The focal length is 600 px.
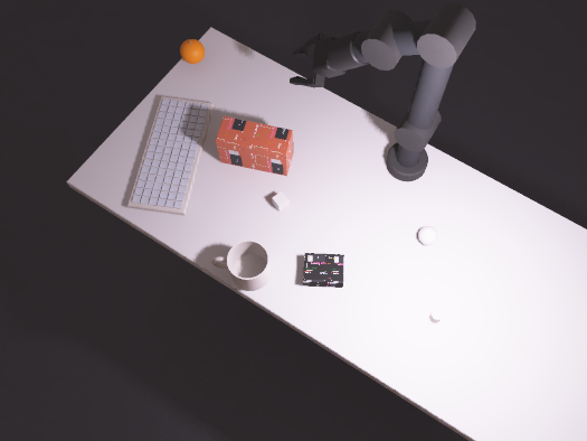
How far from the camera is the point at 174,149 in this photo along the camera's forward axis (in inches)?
55.53

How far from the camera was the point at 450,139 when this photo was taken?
7.218 ft

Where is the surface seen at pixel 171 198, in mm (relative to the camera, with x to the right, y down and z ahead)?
(-273, -49, 1357)

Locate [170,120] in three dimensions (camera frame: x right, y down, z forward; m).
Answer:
(-0.293, -0.239, 1.444)

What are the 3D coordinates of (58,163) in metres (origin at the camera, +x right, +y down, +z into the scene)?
(-0.836, -0.201, 2.179)

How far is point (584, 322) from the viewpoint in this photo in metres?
1.235

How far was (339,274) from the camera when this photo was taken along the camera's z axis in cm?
126.0

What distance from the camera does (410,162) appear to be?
4.400ft

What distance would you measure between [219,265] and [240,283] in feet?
0.219

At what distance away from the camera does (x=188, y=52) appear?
148.9 centimetres

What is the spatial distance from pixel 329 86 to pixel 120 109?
793 mm

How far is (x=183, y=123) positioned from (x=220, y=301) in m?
0.714

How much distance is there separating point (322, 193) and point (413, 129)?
27.1 cm

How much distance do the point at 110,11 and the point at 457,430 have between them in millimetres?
2114

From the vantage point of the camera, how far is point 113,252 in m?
2.033

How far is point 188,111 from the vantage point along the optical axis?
145.5 cm

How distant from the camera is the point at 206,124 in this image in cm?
144.1
